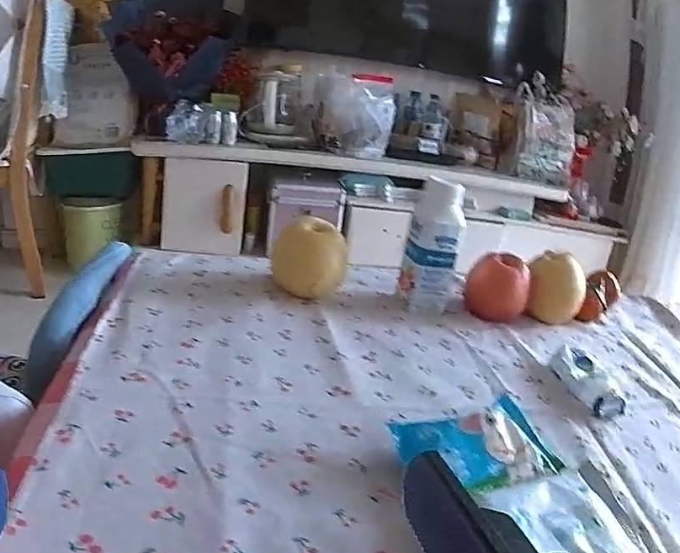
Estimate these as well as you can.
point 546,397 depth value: 0.4 m.
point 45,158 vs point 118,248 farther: Point 45,158.
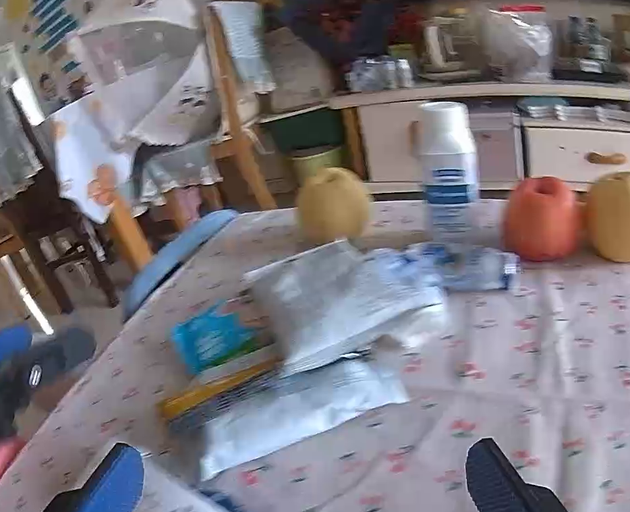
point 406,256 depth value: 0.3 m.
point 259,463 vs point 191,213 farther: Point 191,213.
